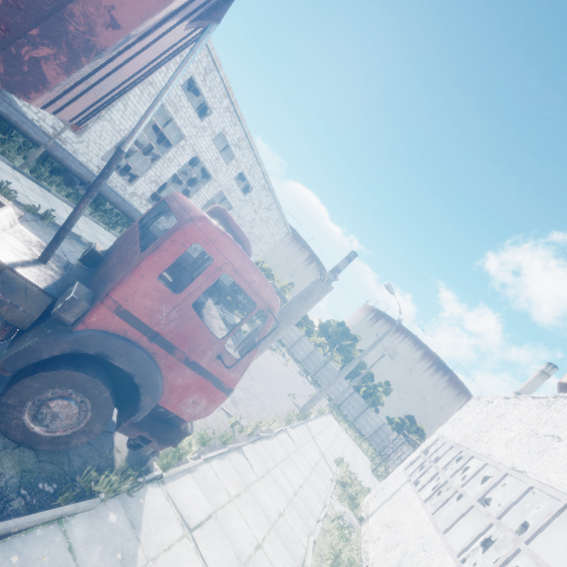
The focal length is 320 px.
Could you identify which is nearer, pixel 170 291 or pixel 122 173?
pixel 170 291

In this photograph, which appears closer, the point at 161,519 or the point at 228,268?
the point at 228,268

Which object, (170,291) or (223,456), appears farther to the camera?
(223,456)

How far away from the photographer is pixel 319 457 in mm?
16303

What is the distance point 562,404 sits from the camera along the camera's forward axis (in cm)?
906

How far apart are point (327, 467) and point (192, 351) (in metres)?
15.0

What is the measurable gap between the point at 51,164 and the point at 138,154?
2476cm

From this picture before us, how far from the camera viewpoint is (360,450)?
107 ft

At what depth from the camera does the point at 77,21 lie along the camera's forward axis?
264cm

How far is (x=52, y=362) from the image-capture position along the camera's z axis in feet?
12.4

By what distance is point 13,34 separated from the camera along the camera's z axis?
2.53 meters

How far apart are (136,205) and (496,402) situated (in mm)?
24340

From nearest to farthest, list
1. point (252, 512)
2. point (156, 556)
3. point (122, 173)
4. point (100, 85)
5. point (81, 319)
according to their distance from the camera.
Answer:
point (81, 319) → point (100, 85) → point (156, 556) → point (252, 512) → point (122, 173)

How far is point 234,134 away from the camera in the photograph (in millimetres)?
25089

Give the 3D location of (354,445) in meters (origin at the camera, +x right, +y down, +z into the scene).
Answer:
(7.00, 16.11, 31.81)

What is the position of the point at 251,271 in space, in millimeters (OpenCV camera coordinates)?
(-435, -152, 4229)

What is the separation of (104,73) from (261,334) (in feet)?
11.9

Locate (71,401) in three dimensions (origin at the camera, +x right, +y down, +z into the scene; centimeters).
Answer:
(-266, 149, 386)

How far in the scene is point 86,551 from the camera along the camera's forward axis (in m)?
3.59

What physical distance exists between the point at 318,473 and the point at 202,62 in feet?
77.2

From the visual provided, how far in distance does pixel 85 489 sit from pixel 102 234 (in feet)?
41.5

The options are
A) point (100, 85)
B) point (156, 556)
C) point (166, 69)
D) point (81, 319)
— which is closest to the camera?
point (81, 319)

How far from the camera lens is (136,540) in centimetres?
423
